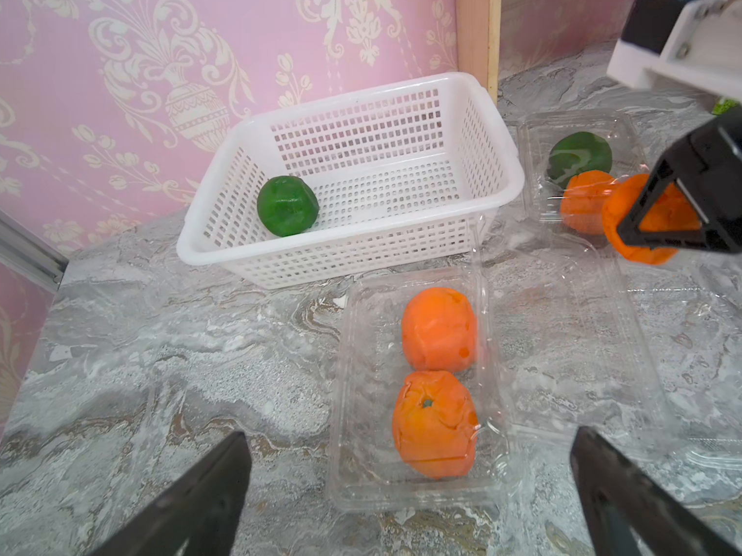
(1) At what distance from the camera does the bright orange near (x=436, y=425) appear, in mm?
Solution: 230 mm
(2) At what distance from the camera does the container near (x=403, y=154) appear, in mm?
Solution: 516 mm
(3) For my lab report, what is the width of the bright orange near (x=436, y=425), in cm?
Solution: 6.3 cm
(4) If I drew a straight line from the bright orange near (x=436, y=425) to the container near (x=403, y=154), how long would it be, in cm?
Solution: 38.8 cm
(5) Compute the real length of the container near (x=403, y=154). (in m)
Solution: 0.355 m
